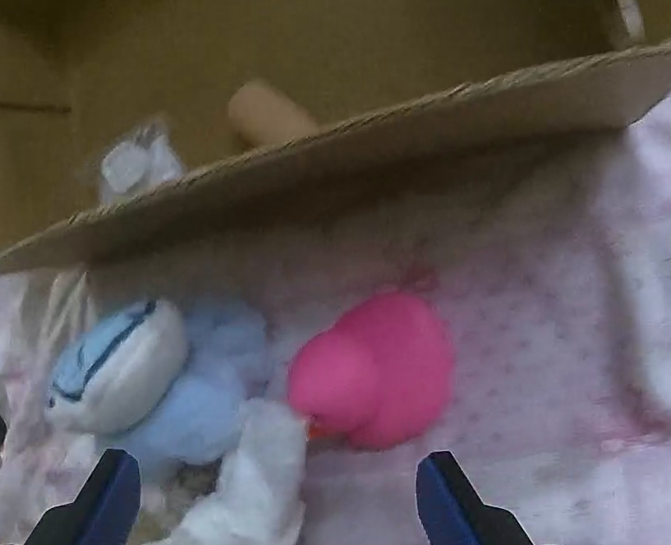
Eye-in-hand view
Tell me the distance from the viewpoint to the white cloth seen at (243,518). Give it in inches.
5.2 inches.
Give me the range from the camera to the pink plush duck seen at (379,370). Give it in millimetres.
136 millimetres.
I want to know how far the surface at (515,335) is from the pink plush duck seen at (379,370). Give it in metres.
0.045 metres.
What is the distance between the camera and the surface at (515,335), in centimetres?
14.7 centimetres.
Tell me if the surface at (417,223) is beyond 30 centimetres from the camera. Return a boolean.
False
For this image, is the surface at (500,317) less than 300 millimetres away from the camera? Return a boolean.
True
